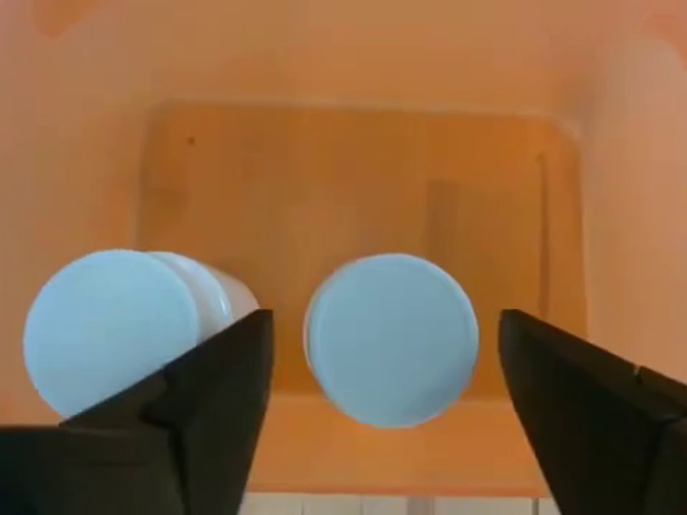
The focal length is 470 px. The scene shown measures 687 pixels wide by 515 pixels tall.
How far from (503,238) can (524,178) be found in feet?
0.082

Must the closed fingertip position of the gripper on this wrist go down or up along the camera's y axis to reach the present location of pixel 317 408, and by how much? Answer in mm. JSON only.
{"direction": "down", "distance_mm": 34}

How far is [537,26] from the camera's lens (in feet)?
0.600

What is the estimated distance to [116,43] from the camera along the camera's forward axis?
0.178 metres

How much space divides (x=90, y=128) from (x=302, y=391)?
0.124 m

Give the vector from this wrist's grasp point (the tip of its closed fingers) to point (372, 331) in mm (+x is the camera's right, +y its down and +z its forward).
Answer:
(-7, -3, -14)

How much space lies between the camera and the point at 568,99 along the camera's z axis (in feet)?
0.587

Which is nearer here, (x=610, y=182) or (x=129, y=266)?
(x=129, y=266)

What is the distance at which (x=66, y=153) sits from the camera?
0.171 meters

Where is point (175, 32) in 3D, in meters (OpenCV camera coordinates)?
(-0.064, -0.086, 0.179)

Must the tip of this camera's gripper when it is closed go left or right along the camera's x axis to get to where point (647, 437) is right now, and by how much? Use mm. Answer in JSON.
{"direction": "right", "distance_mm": 28}

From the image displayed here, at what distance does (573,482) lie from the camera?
7.9cm

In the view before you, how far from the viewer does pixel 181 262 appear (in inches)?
4.01

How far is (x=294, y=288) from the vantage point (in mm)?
166

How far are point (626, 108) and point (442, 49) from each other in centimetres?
7.6

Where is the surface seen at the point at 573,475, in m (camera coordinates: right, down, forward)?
(0.040, 0.038, 0.079)

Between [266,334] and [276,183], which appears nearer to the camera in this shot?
[266,334]

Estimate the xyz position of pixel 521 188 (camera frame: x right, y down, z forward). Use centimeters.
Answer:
(6.7, -2.6, 17.3)

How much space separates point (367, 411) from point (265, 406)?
2.1 cm

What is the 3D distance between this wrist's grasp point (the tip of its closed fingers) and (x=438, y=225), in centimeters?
7.2

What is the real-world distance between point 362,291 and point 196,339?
3.5 centimetres

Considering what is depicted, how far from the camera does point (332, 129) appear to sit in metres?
0.175

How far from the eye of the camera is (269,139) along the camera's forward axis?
6.85 inches

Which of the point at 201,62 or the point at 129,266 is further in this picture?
the point at 201,62

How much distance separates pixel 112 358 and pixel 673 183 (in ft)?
0.648
